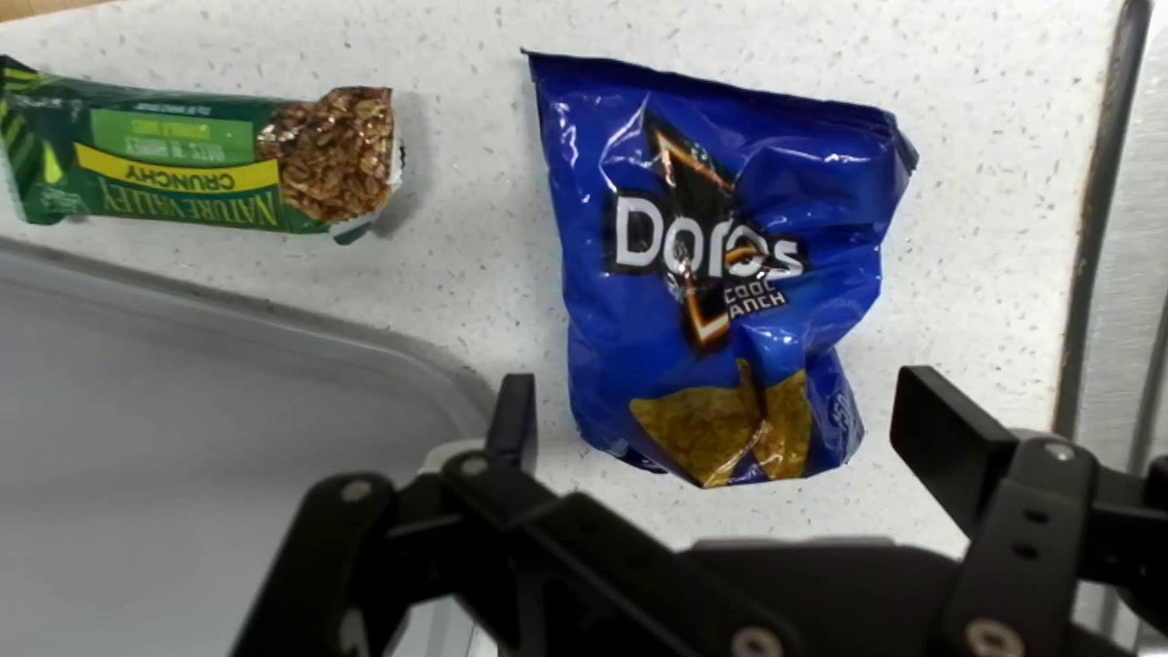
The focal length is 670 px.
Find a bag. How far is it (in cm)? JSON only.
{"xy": [727, 188], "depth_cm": 18.4}
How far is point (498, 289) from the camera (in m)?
0.249
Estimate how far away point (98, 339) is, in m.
0.266
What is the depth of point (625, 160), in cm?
18.8
